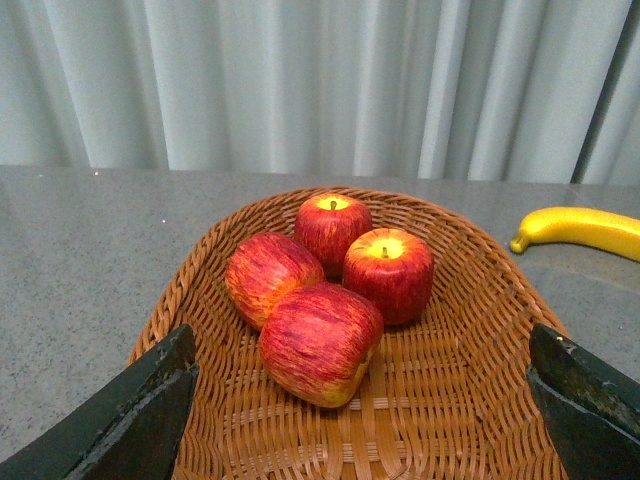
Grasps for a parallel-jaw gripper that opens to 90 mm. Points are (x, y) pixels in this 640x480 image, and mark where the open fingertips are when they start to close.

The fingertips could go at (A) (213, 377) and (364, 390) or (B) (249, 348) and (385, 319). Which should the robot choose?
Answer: B

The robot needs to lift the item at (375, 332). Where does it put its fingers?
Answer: [[261, 324], [381, 365]]

